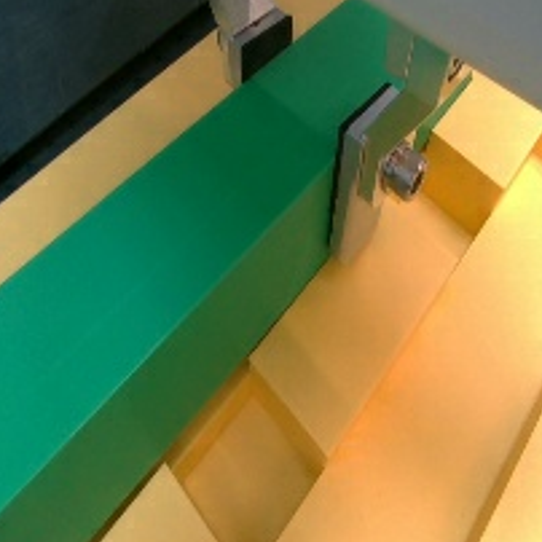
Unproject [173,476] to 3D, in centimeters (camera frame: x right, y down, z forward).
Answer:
(-2.7, 4.3, 11.6)

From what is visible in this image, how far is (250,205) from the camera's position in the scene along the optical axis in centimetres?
10.5

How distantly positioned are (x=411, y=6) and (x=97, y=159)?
132mm

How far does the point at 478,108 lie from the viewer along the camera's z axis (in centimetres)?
17.3

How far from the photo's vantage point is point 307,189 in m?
0.11

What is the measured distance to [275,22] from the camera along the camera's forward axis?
128 mm

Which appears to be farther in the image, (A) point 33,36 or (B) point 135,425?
(A) point 33,36

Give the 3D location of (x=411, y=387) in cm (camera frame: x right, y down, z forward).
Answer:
(4.6, 2.9, 13.6)

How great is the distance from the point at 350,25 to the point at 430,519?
119 mm

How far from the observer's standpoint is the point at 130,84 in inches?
9.97

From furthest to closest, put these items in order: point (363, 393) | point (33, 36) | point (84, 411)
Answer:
point (33, 36) > point (363, 393) > point (84, 411)

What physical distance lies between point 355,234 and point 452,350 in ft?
0.15

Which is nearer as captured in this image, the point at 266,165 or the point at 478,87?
the point at 266,165

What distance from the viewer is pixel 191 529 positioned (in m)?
0.11

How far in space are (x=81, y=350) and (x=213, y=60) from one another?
0.416ft

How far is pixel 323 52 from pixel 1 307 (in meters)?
0.10

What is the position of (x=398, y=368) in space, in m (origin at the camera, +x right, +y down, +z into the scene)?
(0.042, 0.024, 0.138)

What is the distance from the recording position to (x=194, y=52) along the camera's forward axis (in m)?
0.19

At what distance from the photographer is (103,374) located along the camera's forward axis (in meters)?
0.09

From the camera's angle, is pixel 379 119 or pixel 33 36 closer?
pixel 379 119

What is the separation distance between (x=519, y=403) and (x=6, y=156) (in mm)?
252

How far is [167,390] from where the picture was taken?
9.9 cm

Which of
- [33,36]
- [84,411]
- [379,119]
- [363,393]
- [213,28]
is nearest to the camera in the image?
[84,411]
